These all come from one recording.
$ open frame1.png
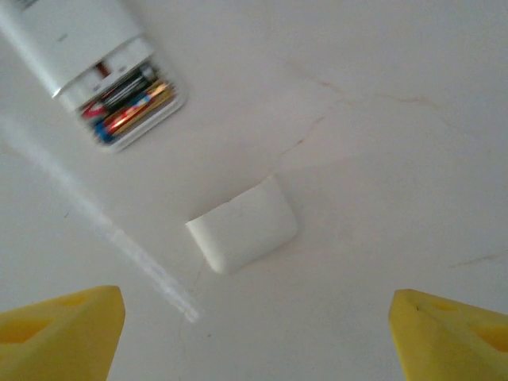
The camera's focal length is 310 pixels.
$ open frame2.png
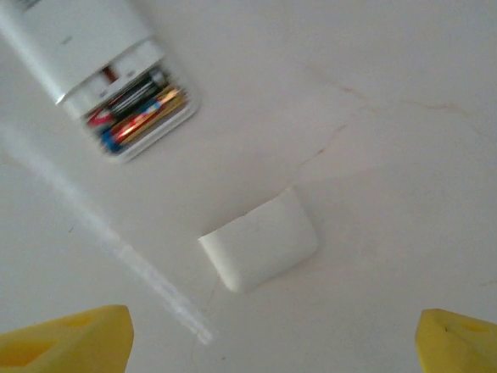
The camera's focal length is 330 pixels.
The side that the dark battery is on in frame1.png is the left.
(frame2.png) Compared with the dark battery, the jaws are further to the right in the image.
